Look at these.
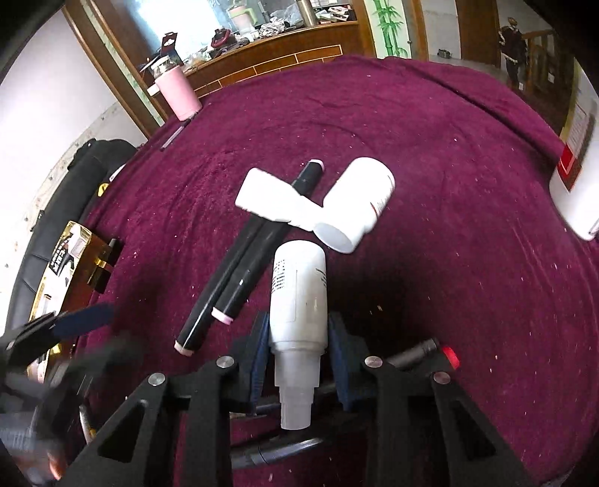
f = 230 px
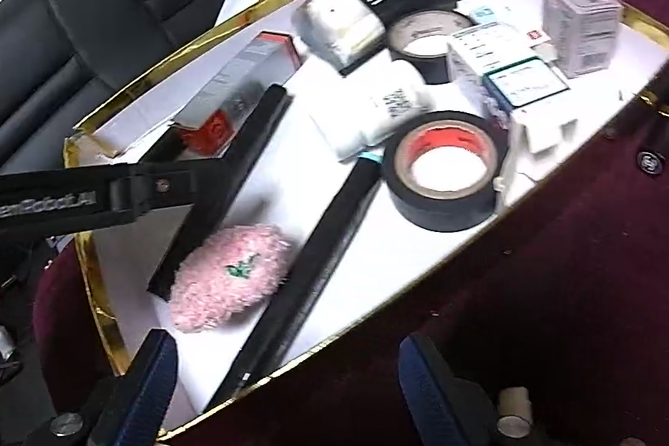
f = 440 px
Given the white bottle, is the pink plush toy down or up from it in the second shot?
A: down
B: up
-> A
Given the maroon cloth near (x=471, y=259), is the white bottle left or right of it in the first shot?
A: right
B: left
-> B
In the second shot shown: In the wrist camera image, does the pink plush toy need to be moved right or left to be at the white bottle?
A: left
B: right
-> B
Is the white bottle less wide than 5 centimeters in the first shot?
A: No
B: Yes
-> B
